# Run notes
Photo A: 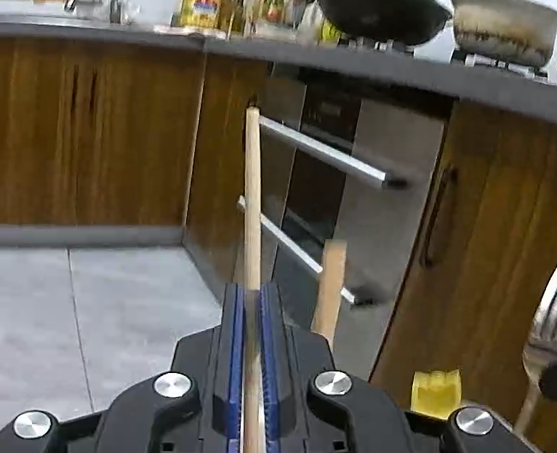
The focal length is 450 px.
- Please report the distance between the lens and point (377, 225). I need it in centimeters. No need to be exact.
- 73 centimeters
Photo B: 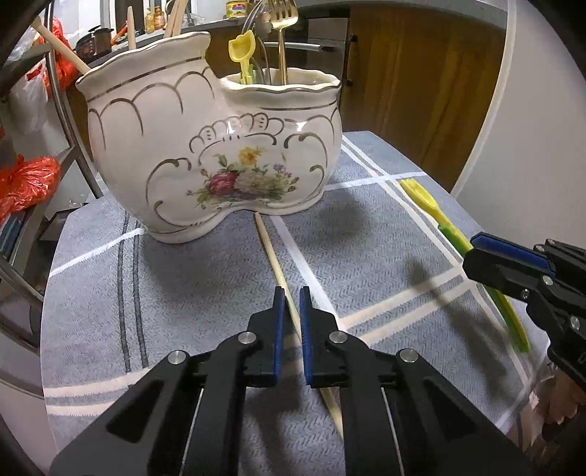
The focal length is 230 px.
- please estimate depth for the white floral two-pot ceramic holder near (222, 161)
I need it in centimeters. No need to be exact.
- 12 centimeters
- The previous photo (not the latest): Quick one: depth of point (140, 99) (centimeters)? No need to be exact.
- 140 centimeters
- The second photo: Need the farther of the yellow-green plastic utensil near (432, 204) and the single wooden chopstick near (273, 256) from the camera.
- The single wooden chopstick
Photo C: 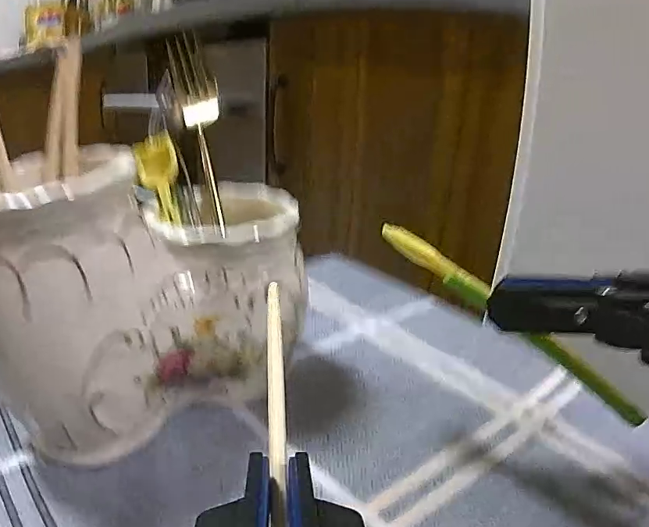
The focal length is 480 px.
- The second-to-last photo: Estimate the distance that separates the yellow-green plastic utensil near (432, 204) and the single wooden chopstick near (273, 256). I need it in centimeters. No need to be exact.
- 10 centimeters
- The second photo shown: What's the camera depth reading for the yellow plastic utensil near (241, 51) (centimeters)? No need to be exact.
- 12 centimeters
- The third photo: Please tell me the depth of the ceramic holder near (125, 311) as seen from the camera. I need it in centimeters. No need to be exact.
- 19 centimeters
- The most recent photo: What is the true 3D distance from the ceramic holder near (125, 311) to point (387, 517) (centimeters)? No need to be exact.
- 15 centimeters
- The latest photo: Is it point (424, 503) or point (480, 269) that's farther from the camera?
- Point (480, 269)
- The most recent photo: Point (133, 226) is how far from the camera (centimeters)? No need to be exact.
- 19 centimeters
